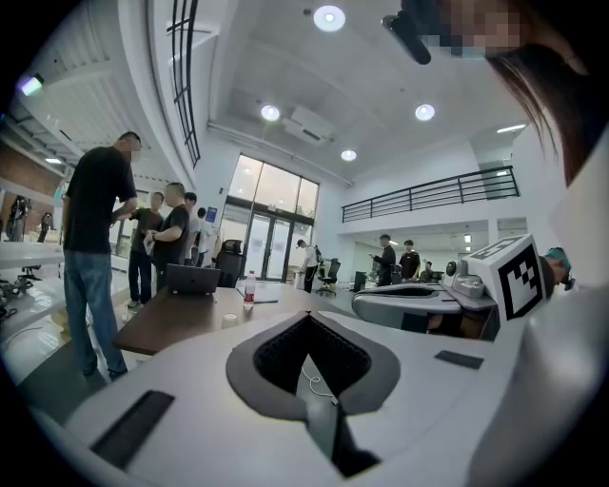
Point to the laptop. If it isn't there, say "null".
x=193, y=279
Point to the cup, then give the depth in inches. If it isn't there, say "null".
x=229, y=319, 17.7 inches
How far from the camera would you say the bottle is in inches? Digits only. If it isn't there, say "null".
31.1
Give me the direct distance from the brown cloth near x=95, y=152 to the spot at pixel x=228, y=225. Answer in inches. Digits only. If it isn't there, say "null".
null
